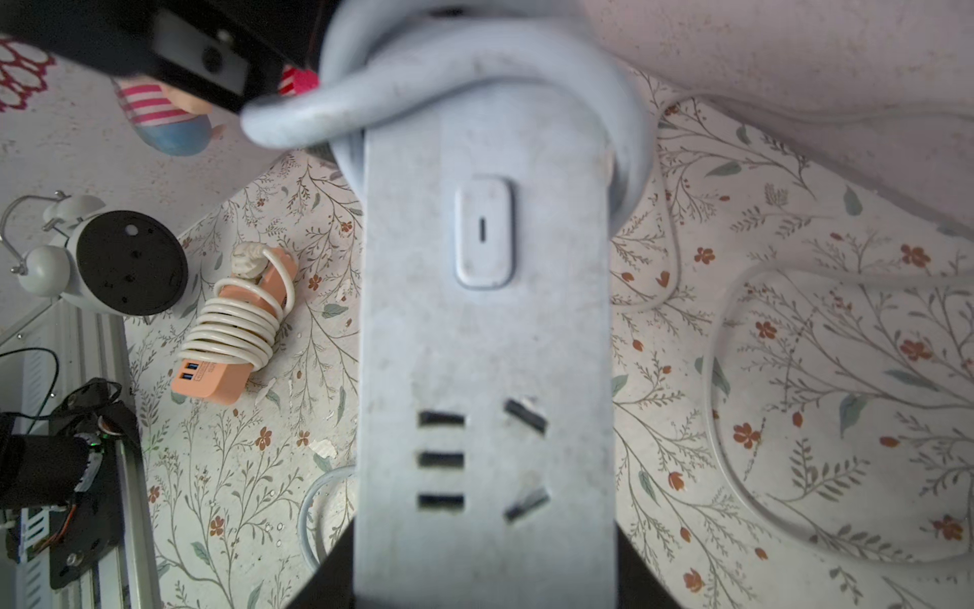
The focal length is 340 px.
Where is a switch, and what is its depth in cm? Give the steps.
Pixel: (485, 197)
Edge pixels: (483, 176), (485, 288)
Size in pixels = sqrt((485 - 483)^2 + (288 - 176)^2) = 112 px
True size ≈ 1.9 cm
Distance = focal length * true size / size in pixels = 340 * 1.9 / 112 = 5.8 cm
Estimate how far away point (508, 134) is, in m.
0.063
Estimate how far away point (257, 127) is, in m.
0.068
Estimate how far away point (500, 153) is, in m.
0.063
